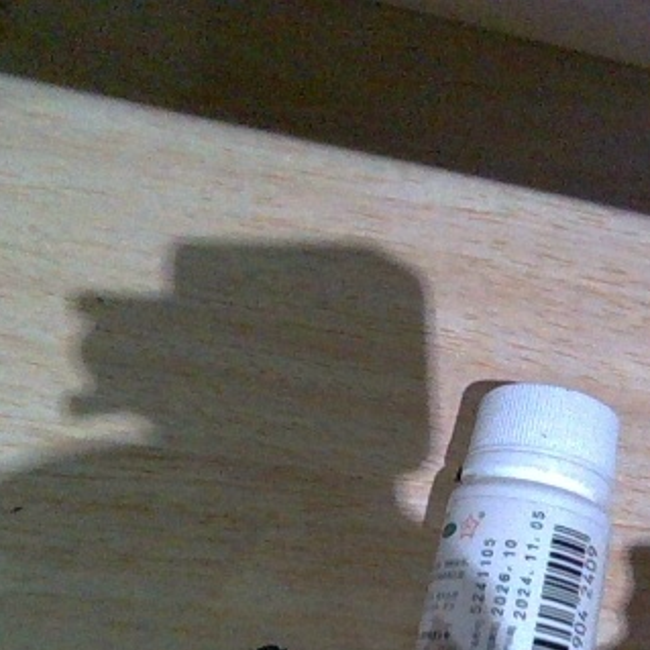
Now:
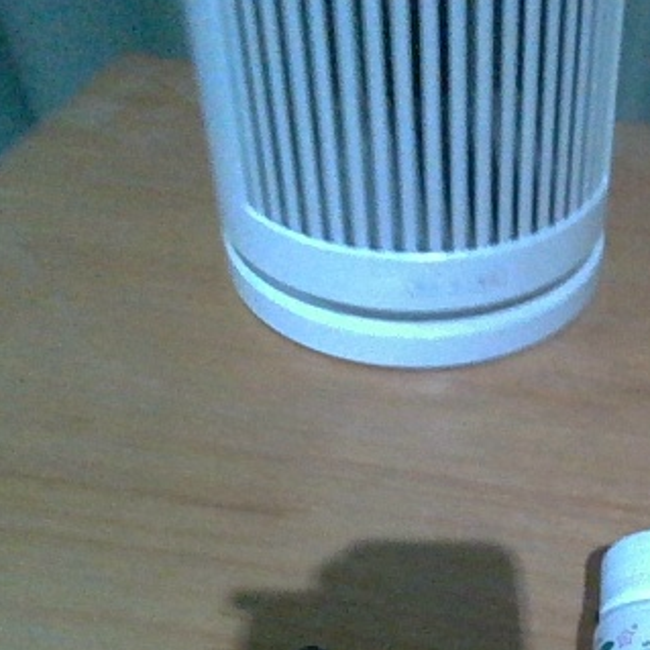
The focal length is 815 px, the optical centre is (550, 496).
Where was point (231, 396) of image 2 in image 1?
out of view
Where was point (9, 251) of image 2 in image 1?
out of view
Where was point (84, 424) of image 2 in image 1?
out of view
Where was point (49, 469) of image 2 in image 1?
out of view
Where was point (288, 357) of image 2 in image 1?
out of view
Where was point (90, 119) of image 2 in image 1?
out of view
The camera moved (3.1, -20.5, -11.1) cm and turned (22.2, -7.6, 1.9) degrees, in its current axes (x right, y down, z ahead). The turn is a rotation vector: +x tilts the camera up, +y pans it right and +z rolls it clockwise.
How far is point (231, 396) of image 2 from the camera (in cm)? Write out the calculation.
Same point in image 1: out of view, so can't triangulate
Depth ~ 23.2 cm
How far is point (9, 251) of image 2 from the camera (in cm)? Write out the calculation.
Same point in image 1: out of view, so can't triangulate
Depth ~ 26.9 cm
